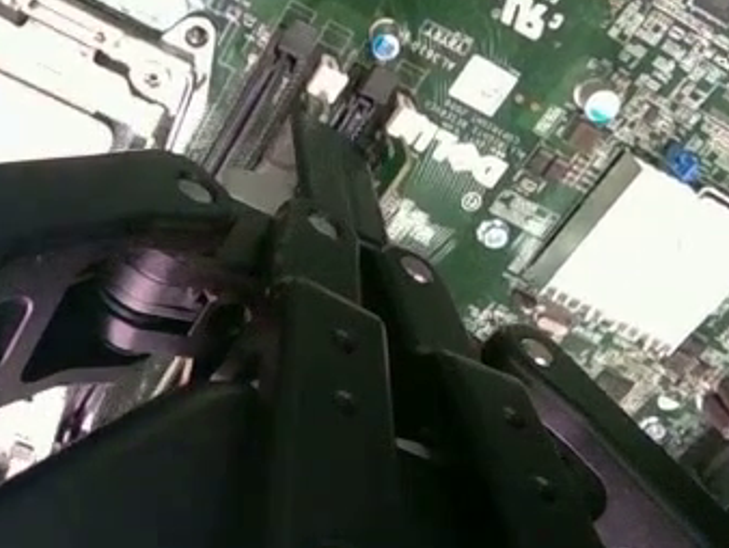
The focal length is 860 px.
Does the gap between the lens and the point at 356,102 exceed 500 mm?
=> Nope.
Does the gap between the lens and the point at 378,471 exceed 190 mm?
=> Nope.
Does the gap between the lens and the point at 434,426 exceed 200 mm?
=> Nope.
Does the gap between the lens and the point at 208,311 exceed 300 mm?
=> Nope.
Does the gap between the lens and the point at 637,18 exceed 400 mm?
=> Nope.
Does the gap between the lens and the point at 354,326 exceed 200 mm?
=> Nope.
